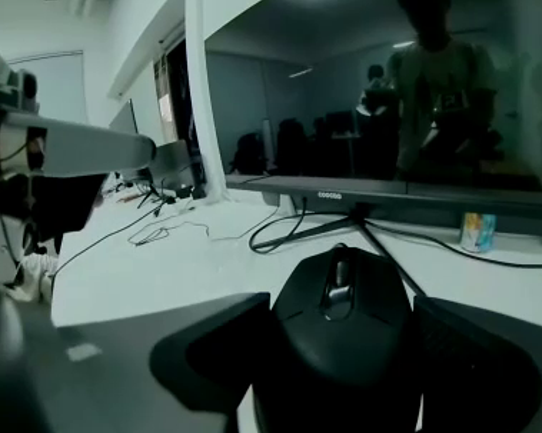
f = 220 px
<question>I wonder if point (489, 65) is further away from the camera than the small printed can at (476, 233).
[A] Yes
[B] No</question>
<answer>B</answer>
<question>How far from the camera would you say point (478, 255) is?
[A] 35.8 centimeters
[B] 23.4 centimeters</question>
<answer>B</answer>
<question>Is it the case that point (315, 265) is closer to the camera than point (271, 150)?
[A] No
[B] Yes</question>
<answer>B</answer>
<question>How much farther off is point (192, 135) than point (149, 196)?
[A] 41.1 centimeters
[B] 61.8 centimeters
[C] 27.3 centimeters</question>
<answer>A</answer>
